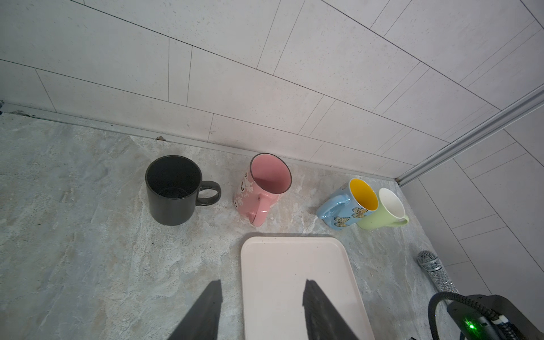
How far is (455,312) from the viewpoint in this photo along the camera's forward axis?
308mm

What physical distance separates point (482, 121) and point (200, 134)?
2.764 feet

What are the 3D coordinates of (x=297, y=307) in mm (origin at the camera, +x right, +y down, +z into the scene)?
(63, 226, 355)

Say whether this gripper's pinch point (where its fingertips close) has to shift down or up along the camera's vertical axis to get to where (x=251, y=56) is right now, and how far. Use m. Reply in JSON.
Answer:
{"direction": "up", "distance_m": 0.271}

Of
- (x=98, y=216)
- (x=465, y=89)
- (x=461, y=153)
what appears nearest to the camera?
(x=98, y=216)

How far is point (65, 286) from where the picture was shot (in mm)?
251

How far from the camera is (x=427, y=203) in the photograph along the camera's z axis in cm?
71.4

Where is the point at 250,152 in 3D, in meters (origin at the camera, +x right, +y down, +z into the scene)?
(-0.038, -0.067, 0.529)

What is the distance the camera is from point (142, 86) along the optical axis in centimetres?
38.0

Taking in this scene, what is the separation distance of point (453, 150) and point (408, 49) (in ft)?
1.536

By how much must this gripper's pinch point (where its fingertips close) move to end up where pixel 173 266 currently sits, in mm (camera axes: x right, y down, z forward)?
(-148, 84, 216)

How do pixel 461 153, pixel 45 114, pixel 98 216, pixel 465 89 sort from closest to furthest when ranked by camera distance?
pixel 98 216
pixel 45 114
pixel 465 89
pixel 461 153

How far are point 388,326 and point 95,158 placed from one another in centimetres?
67.4

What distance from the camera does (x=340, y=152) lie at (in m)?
0.631

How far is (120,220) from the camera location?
31.4cm

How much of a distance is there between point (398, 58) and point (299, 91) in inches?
8.35

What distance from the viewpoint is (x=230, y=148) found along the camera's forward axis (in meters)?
0.508

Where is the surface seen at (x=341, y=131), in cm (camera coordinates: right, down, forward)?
(22.6, -12.8, 55.7)

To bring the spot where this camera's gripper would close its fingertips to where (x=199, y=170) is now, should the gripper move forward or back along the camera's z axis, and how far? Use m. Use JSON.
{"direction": "forward", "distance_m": 0.223}

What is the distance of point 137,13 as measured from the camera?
29.4 centimetres

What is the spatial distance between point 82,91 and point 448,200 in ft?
3.480

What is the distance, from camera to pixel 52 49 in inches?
12.30

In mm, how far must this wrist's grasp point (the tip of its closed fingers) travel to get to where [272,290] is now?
296

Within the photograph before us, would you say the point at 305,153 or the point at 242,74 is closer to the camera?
the point at 242,74

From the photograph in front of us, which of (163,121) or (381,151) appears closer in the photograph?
(163,121)

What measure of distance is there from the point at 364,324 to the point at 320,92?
48.1 centimetres

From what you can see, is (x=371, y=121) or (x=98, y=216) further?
(x=371, y=121)
